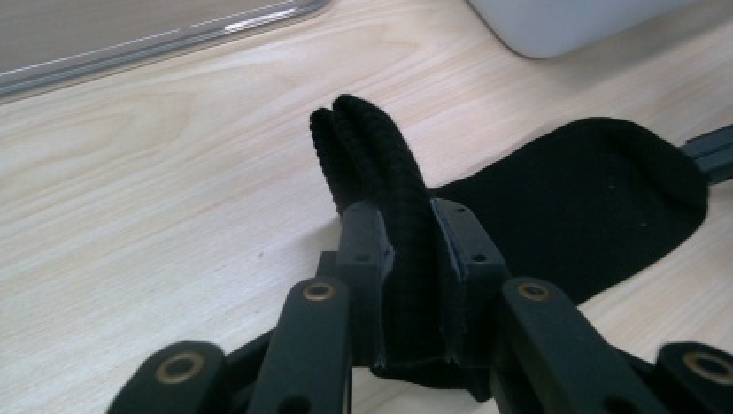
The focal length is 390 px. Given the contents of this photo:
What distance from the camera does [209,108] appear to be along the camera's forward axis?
19.6 cm

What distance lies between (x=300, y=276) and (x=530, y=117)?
166mm

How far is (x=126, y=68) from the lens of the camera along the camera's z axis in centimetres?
19.6

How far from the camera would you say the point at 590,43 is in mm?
261

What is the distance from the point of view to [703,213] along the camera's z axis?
0.680 feet

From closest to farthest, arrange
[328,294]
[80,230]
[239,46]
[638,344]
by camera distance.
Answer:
[328,294] < [80,230] < [638,344] < [239,46]

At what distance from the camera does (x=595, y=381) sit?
50 millimetres

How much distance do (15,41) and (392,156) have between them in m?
0.210

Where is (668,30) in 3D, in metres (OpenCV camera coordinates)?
(0.230, -0.134, 0.289)

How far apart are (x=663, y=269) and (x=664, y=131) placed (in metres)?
0.098

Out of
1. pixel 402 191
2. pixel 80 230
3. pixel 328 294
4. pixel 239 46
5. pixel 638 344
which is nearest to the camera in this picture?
pixel 328 294

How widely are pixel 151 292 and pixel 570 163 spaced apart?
0.217 m

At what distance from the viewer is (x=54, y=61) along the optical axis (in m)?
0.191

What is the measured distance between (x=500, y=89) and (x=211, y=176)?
17.5cm

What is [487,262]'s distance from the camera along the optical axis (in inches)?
2.92

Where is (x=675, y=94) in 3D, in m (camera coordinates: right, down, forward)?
(0.213, -0.078, 0.262)

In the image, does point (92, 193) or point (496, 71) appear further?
point (496, 71)

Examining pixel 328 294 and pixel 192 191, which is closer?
pixel 328 294

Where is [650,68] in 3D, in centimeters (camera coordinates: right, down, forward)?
(20.1, -9.8, 26.9)

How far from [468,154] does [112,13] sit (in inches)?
8.21

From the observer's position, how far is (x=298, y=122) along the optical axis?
0.201 m

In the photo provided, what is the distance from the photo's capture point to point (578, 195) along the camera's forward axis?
203mm

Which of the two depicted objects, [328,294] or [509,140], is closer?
[328,294]
